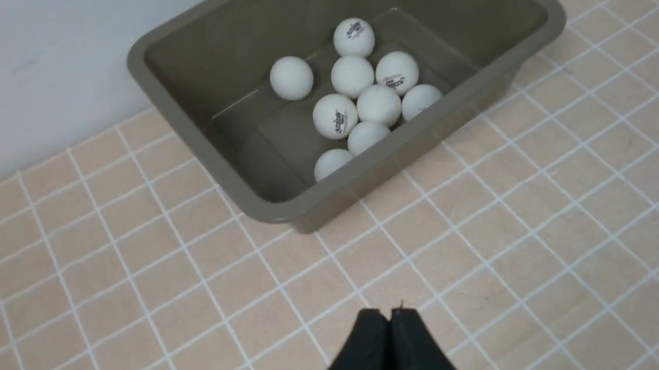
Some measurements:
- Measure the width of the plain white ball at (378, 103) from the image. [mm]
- 39mm.
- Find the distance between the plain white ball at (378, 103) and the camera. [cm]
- 46.1cm.
